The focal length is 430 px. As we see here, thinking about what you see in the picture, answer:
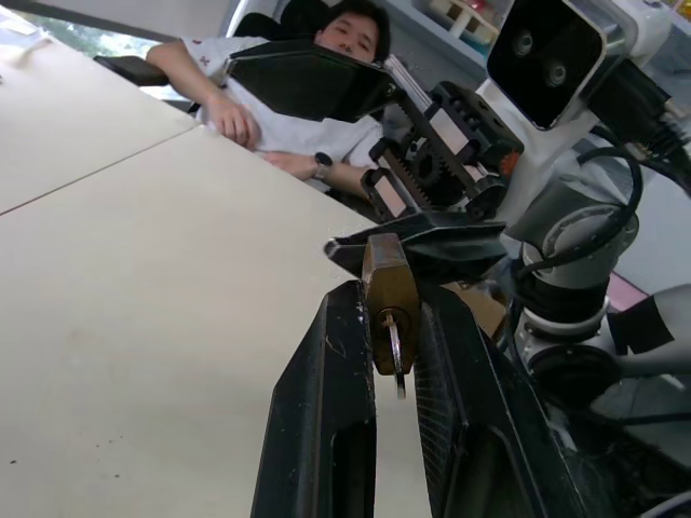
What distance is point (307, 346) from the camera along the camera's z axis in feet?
0.248

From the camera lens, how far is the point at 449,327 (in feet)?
0.248

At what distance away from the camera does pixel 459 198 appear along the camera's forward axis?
6.52 inches

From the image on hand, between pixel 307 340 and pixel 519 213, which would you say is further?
pixel 519 213

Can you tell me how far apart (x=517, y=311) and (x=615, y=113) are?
0.190m

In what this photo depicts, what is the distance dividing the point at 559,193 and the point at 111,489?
0.857 ft

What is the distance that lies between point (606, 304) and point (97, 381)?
0.321 metres

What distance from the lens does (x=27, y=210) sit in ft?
0.948

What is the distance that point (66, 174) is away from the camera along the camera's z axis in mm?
341

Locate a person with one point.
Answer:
(292, 120)

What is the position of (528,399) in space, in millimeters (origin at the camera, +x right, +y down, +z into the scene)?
(28, 21, 64)

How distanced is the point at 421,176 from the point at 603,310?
0.667 ft

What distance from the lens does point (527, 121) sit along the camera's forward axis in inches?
6.29

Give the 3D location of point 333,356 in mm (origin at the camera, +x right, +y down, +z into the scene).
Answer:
(-2, 15, 69)

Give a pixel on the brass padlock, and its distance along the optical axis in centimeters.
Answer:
[389, 283], 8.8 centimeters

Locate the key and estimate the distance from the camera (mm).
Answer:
(396, 351), 84 mm

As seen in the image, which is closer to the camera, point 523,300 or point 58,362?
point 58,362

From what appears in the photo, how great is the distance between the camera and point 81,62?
0.552m

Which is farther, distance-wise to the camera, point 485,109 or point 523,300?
point 523,300

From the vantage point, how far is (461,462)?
0.060 m
